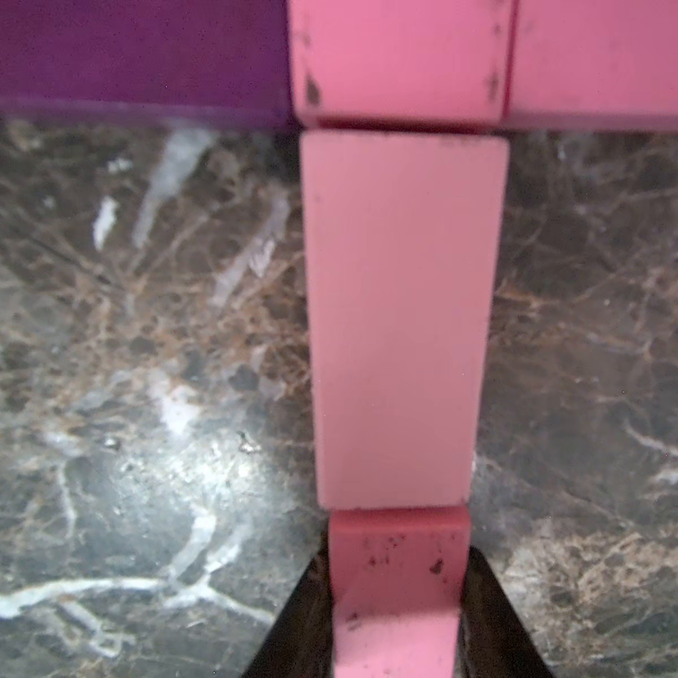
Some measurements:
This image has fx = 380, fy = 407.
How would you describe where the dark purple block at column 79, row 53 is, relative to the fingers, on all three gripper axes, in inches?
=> Move the gripper 1.6 inches left, 3.8 inches up and 0.2 inches back.
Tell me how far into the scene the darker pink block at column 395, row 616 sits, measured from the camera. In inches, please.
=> Maybe 3.3 inches.
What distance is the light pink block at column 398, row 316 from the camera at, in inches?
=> Depth: 2.4 inches.
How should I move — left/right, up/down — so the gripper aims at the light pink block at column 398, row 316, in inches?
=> Roughly 0.0 inches right and 2.6 inches up.
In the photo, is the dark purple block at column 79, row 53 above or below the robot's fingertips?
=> The dark purple block at column 79, row 53 appears above the robot's fingertips in the photo.
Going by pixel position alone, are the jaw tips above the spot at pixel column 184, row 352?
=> No.
